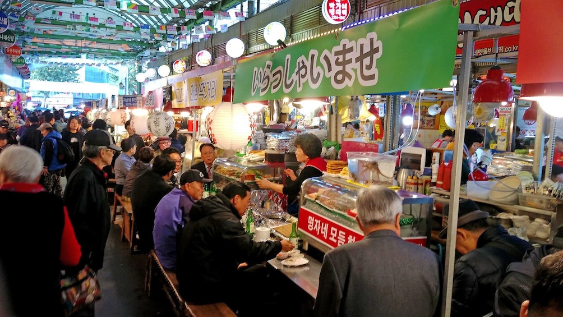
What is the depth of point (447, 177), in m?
4.812
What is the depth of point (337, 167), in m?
4.773
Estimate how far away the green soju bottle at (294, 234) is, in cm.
450.8
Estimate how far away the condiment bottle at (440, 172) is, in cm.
493.8
